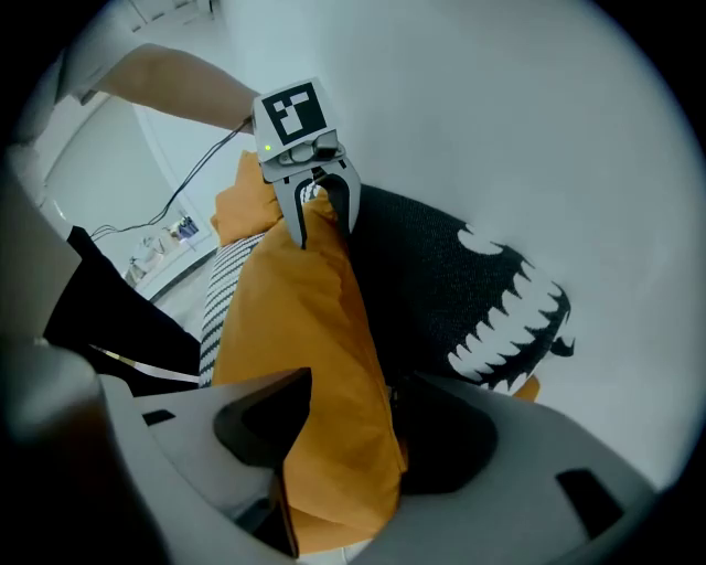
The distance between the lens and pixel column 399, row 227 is 0.211 m.
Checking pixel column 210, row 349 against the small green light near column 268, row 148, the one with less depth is the small green light near column 268, row 148.
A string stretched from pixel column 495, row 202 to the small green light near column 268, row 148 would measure 0.238 m.
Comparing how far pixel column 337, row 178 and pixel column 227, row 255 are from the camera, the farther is pixel column 227, row 255.
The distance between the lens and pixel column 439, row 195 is 0.190 m.
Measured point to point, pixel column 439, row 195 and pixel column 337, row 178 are 0.138 m apart.
